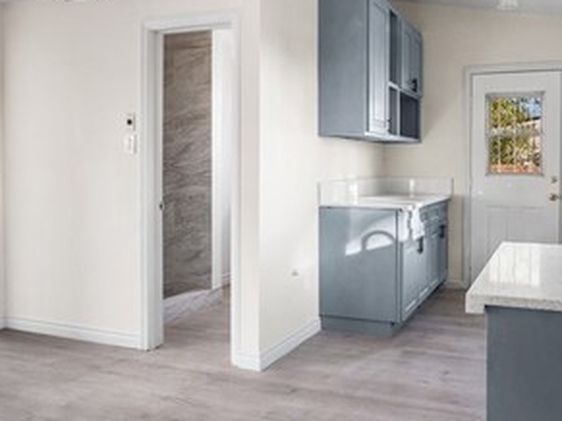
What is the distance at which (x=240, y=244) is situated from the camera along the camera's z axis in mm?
3315

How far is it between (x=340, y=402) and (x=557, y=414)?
5.78 feet

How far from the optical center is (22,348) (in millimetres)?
3965

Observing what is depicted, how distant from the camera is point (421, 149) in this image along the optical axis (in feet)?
16.9

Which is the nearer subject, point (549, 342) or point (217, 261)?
point (549, 342)

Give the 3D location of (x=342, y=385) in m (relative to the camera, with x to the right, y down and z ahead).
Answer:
(0.36, 0.95, 3.04)

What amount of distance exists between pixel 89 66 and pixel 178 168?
5.38 ft

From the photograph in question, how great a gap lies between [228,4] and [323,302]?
2.14 m

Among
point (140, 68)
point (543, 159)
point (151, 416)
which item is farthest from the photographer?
point (543, 159)

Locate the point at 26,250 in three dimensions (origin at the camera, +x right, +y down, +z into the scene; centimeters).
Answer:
(-173, 25, 429)

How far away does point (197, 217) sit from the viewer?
5516mm

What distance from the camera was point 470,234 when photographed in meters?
5.01

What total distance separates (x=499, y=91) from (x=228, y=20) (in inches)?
110

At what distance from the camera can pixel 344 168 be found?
4404 millimetres

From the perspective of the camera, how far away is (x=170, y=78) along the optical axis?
5.31 metres

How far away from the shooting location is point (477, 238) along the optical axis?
4.97m

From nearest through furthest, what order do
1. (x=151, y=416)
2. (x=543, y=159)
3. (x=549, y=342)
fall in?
(x=549, y=342)
(x=151, y=416)
(x=543, y=159)

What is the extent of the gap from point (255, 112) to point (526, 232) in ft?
9.88

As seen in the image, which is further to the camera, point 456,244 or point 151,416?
point 456,244

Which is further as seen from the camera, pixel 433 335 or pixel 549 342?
pixel 433 335

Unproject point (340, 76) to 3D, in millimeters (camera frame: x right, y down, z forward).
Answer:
(441, -964, 3786)

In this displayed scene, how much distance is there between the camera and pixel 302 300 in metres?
3.79

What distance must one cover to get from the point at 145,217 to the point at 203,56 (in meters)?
2.19
